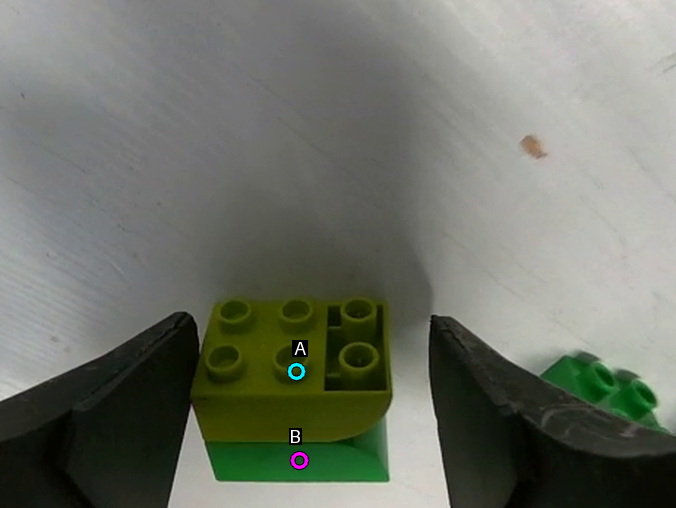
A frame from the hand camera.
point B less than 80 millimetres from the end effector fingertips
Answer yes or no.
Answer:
yes
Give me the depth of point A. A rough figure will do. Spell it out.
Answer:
one hundred twenty-eight millimetres
